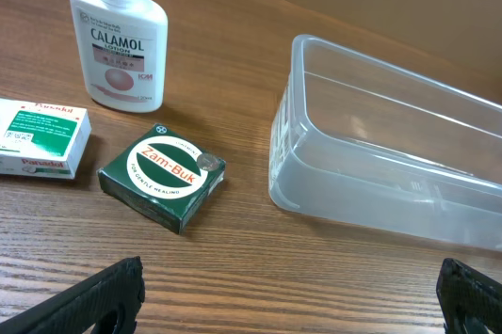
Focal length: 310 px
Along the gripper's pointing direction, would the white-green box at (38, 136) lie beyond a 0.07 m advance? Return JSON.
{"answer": true}
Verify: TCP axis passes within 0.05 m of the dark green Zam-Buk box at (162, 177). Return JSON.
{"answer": false}
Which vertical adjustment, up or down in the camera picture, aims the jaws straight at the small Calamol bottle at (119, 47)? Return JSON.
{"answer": "up"}
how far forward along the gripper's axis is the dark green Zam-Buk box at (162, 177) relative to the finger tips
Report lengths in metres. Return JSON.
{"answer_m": 0.119}
